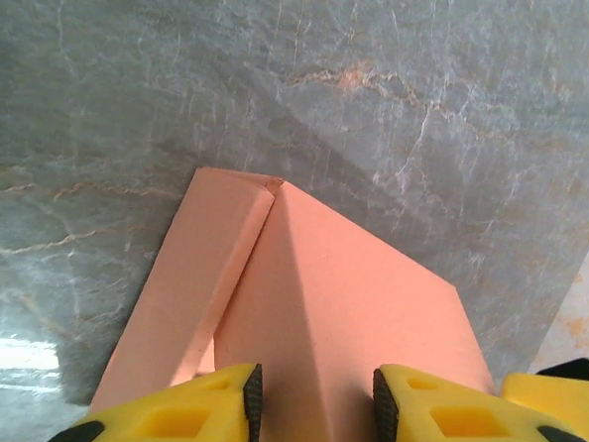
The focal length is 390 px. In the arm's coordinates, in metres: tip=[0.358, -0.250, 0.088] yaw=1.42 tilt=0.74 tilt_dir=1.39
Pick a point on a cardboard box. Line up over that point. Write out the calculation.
Cardboard box: at (298, 292)
Where the gripper would land: (317, 383)
Gap right in the image ≈ 0.005 m (measured in the arm's xy plane; from this camera angle, the point appears left of the landing spot)
Gap up in the image ≈ 0.018 m
Image right, in the arm's axes = (cos(yaw), sin(yaw)) = (cos(1.42), sin(1.42)) = (0.150, 0.989)
Image up, in the arm's axes = (-sin(yaw), cos(yaw)) = (-0.989, 0.150)
Move = gap right · image right + gap up · image up = 0.005 · (0.150, 0.989) + 0.018 · (-0.989, 0.150) = (-0.017, 0.008) m
Target = tip + move = (0.358, -0.250) + (-0.017, 0.008) = (0.341, -0.242) m
Length of the move = √((-0.017)² + 0.008²) = 0.019 m
Lined up already (within 0.02 m)? 0.019 < 0.02, so yes
